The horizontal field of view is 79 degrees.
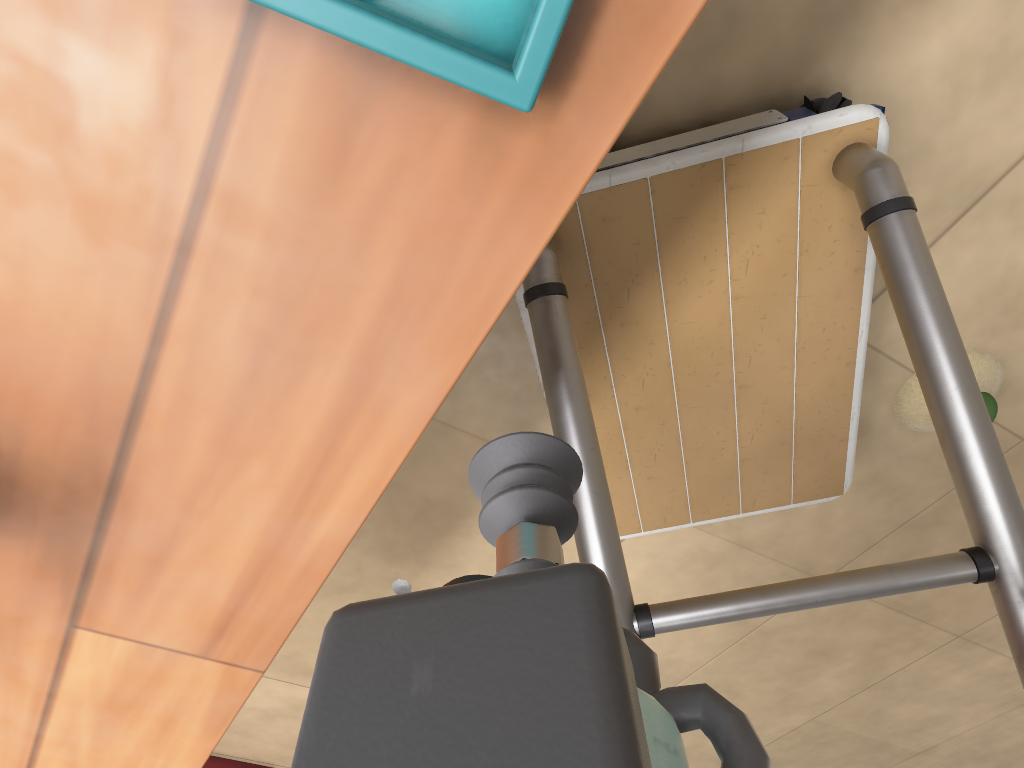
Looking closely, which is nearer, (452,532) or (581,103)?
(581,103)

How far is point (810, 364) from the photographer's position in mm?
984

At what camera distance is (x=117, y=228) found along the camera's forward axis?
19.1 centimetres

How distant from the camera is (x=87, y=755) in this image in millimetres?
402

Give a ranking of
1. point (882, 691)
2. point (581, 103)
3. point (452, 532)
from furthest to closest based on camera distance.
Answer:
point (882, 691) → point (452, 532) → point (581, 103)

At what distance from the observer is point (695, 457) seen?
1100mm

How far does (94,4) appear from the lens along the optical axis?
0.511 feet

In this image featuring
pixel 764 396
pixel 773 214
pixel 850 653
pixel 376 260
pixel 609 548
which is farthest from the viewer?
pixel 850 653

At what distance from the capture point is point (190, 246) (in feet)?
0.639

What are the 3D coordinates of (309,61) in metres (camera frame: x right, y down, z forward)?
(-0.054, -0.086, 0.165)

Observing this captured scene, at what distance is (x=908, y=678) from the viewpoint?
74.04 inches

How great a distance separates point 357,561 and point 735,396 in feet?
3.127

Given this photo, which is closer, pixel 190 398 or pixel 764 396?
pixel 190 398

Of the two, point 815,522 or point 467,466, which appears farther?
point 815,522

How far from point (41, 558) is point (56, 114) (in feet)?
0.693

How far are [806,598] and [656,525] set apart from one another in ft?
1.800

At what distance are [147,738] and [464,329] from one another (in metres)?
0.368

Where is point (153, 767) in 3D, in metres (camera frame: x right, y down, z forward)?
(-0.241, 0.258, 0.415)

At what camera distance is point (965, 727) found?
6.862 ft

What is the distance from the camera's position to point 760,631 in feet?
5.582

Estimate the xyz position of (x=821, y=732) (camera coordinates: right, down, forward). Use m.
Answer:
(1.046, 1.177, 2.083)

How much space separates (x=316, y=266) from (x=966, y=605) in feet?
6.690
